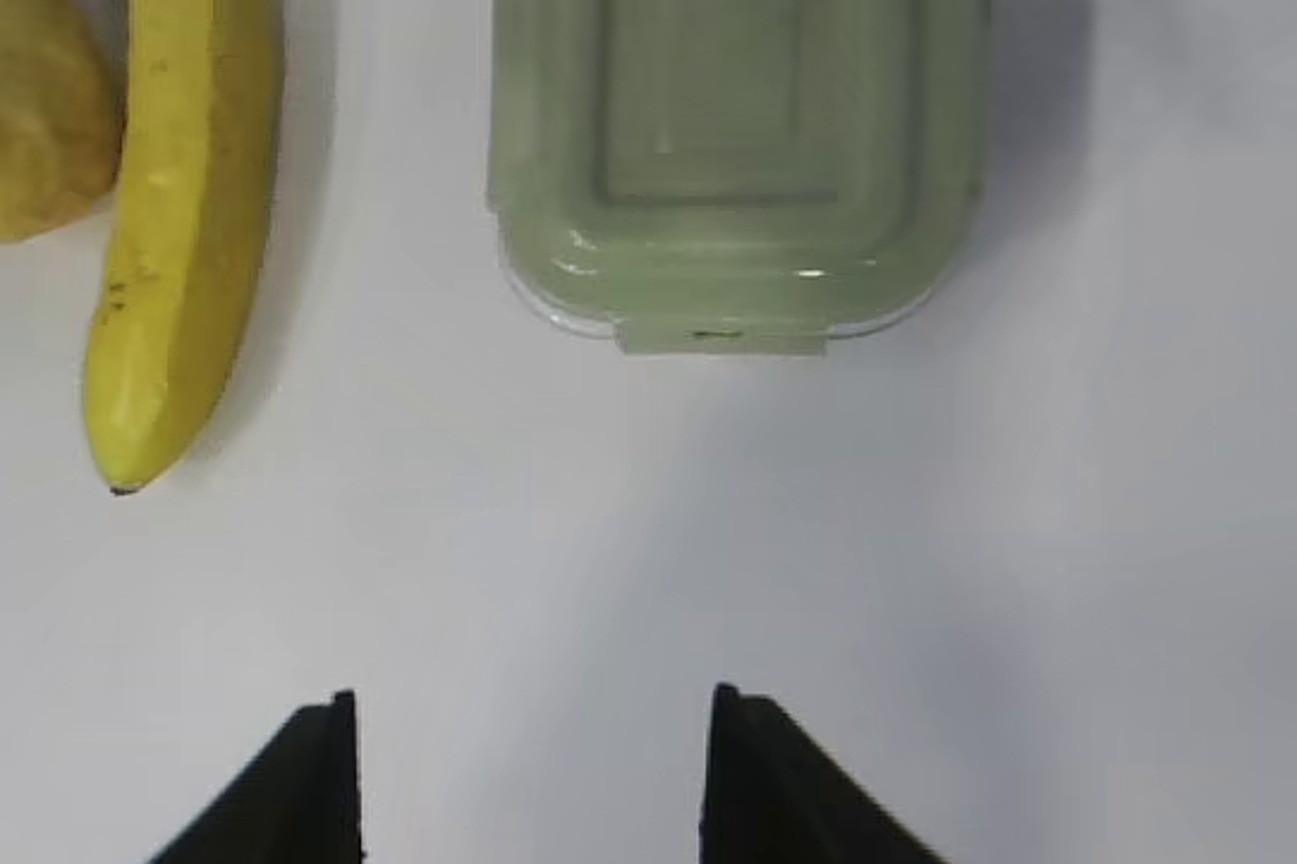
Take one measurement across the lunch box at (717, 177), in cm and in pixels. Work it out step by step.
Real size ≈ 10.4 cm
Opposite edges: (489, 177), (982, 177)
Apparent size = 982 − 489 = 493 px
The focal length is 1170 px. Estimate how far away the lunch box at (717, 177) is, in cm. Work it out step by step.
Depth = focal length × real size / apparent size = 1170 × 10.4 / 493 = 24.7 cm
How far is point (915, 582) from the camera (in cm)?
29.2
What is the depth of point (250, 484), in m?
0.338
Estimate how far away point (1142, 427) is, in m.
0.281
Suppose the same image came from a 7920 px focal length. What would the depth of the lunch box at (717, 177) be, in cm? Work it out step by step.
Depth = focal length × real size / apparent size = 7920 × 10.4 / 493 = 167.1 cm
